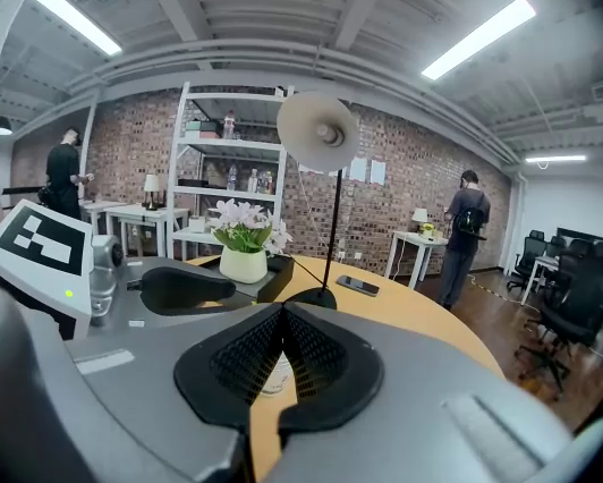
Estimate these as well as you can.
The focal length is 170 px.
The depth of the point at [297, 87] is 1.6 metres.
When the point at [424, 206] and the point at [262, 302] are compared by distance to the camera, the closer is the point at [262, 302].
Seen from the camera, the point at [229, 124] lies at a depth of 1.2 metres.
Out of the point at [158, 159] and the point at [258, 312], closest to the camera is the point at [258, 312].
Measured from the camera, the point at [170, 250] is 1.3 metres away.
